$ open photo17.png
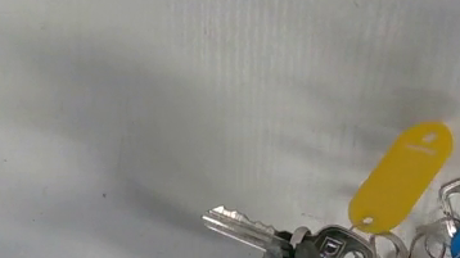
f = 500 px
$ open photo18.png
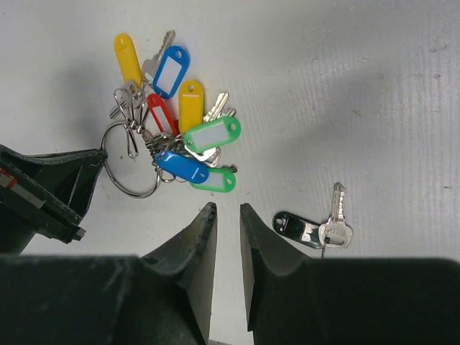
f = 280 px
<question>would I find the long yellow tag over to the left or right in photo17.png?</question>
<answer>right</answer>
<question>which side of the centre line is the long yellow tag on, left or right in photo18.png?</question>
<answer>left</answer>
